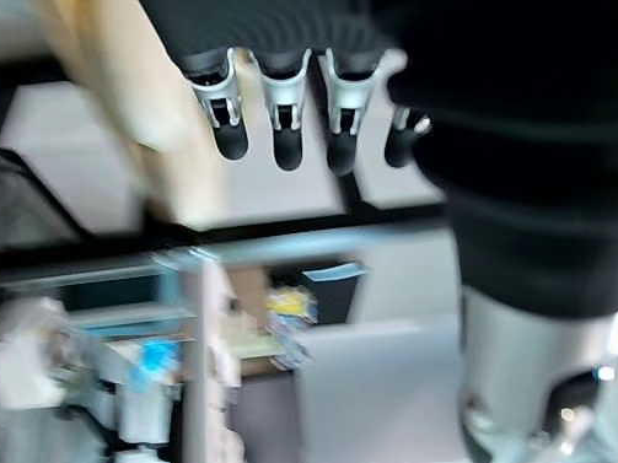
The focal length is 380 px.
1. Who is nearer to the camera, the surface at (195, 48) or the surface at (343, 119)? Reply in plain English.
The surface at (195, 48), it seems.
2. Which sits in front relative to the camera, the surface at (526, 367) or the surface at (145, 28)? Reply in plain English.
The surface at (526, 367), it seems.
3. Say the depth of the surface at (536, 361). Round it. Reply in plain English.
About 8 centimeters from the camera.
4. From the viewpoint of this shot, is the surface at (112, 14) under 50 centimeters away? Reply YES or NO.
YES
5. I want to know how far the surface at (269, 23) is from the camera. Round it. Reply in plain English.
Approximately 7 centimeters.
6. Determine the distance from the surface at (526, 367) to the surface at (112, 14). Round it. Reply in plain English.
They're about 33 centimeters apart.
7. How far is the surface at (343, 119) to the surface at (195, 48)? Round it. Reply in plain English.
8 centimeters
